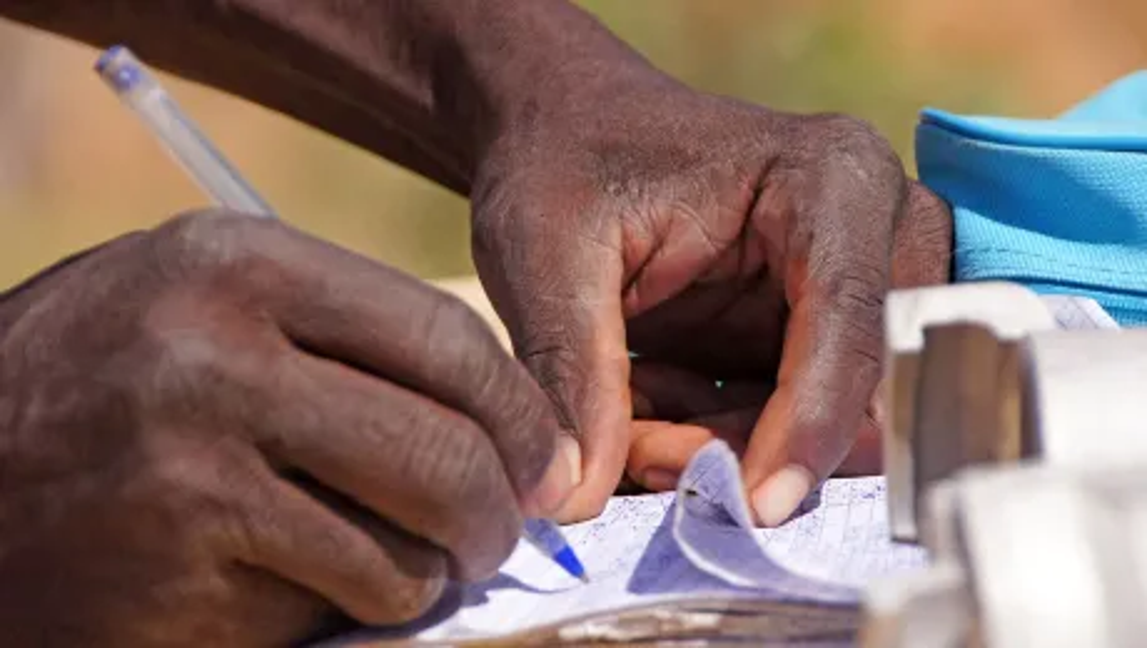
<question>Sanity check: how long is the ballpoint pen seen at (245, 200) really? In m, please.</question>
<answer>approximately 0.139 m</answer>
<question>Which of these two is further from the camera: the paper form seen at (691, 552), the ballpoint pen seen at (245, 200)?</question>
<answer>the ballpoint pen</answer>
